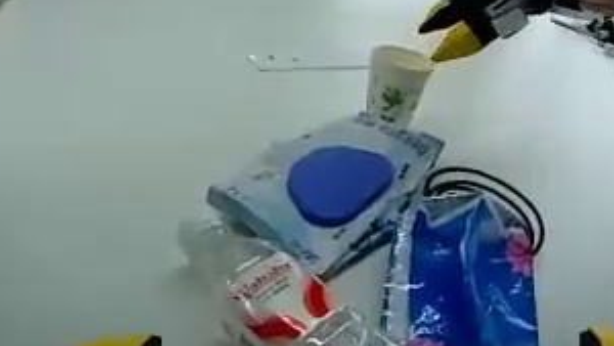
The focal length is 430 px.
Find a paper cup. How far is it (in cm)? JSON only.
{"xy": [402, 70], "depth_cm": 43.7}
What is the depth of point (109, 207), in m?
0.288
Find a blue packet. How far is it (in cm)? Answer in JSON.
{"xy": [461, 277], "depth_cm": 26.2}
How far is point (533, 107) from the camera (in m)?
0.665
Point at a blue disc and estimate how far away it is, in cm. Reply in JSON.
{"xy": [332, 183], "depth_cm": 35.6}
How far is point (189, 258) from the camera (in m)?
0.248
